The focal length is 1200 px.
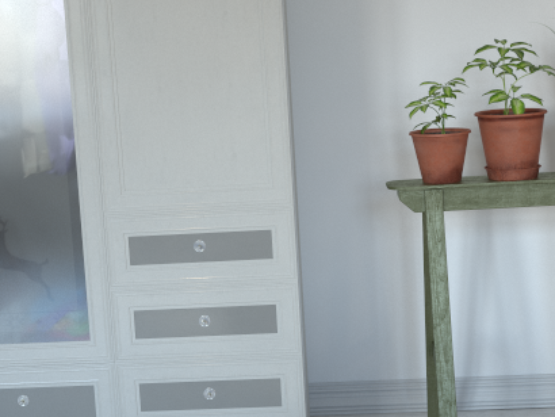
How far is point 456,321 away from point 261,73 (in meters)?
1.24

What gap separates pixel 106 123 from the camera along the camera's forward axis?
296cm

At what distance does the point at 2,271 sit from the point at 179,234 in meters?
2.54

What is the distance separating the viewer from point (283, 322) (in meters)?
3.03

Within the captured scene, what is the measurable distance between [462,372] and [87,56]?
5.33 feet

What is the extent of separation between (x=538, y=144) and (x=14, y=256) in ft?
10.8

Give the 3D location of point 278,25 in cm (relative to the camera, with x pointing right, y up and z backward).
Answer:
(0, 45, -291)

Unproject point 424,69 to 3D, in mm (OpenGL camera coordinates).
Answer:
(444, 422, -3658)

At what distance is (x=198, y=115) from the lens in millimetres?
2956

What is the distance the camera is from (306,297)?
3782mm

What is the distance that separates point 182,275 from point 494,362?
1.24 m

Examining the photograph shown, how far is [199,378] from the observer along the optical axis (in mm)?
3062

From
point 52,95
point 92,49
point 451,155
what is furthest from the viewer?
point 52,95

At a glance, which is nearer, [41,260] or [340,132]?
[340,132]

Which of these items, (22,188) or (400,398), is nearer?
(400,398)

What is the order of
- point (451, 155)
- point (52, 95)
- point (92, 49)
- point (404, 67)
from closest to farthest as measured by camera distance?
point (92, 49) → point (451, 155) → point (404, 67) → point (52, 95)

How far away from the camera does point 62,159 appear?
17.0ft

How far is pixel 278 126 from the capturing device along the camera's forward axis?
2.95 meters

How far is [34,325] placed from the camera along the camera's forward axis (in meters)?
5.23

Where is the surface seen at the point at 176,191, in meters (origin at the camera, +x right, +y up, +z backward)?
(-0.25, 0.04, -2.99)

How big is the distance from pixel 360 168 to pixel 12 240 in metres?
2.38

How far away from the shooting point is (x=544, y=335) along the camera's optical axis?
12.4 feet

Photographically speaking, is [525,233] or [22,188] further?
[22,188]
